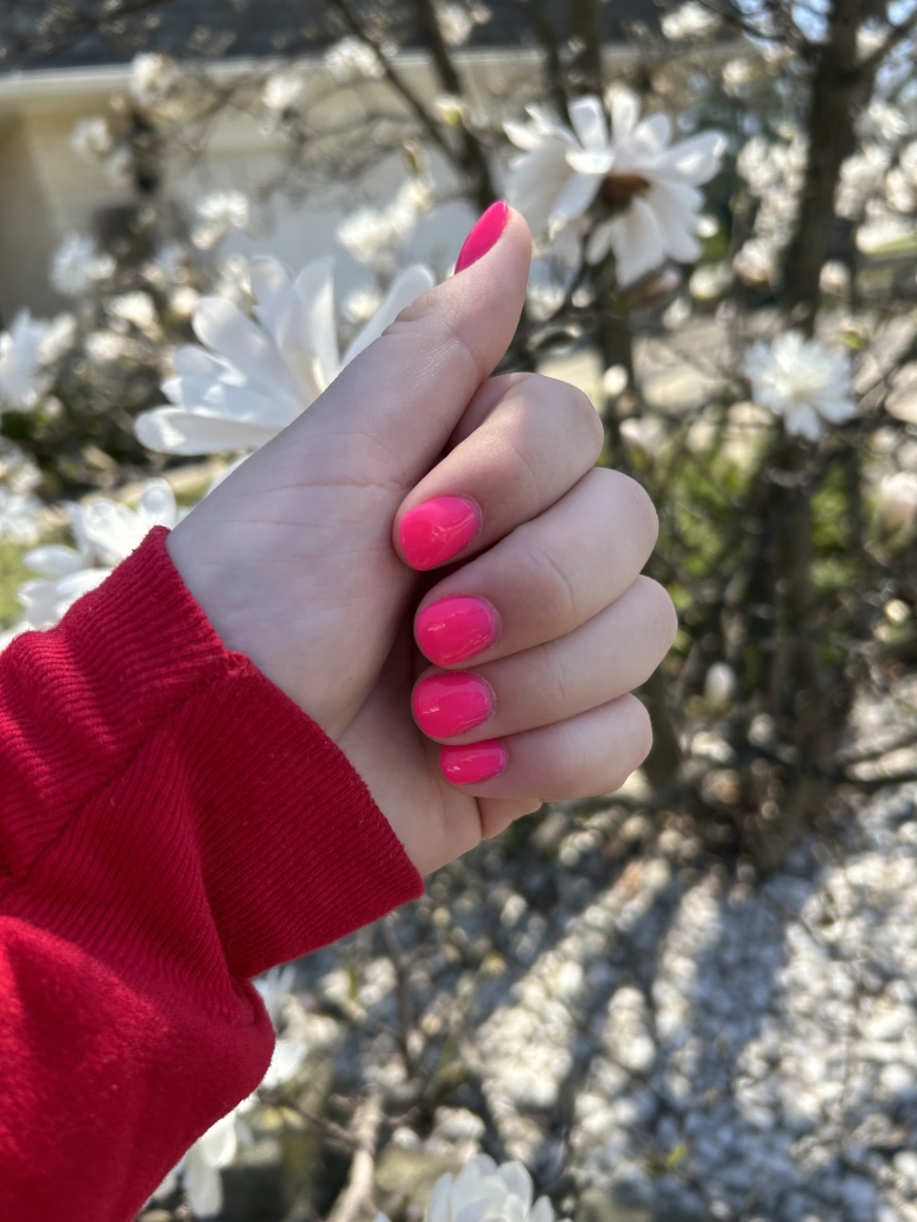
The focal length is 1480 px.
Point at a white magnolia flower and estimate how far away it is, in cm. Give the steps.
Pixel: (263, 360)
Edges: (144, 443), (422, 267)
Apparent size = sqrt((422 - 144)^2 + (443 - 267)^2) = 329 px
Physical size: about 7.0 cm
Distance from the camera = focal length * physical size / apparent size = 1480 * 7.0 / 329 = 31.5 cm
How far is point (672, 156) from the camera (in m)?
0.377
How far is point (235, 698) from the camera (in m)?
0.265
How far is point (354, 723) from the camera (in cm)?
31.4
